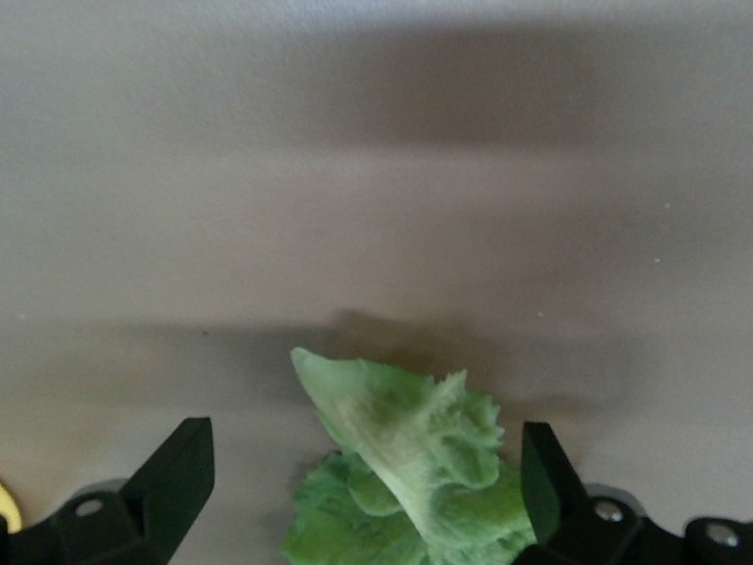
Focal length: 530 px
Prompt: How big is the sideways gap from the hand to the lettuce at pixel [418, 489], and which way? Answer in a sentence.
Response: Laterally, the lettuce at pixel [418, 489] lies away from the gripper tips by 1.4 centimetres to the right.

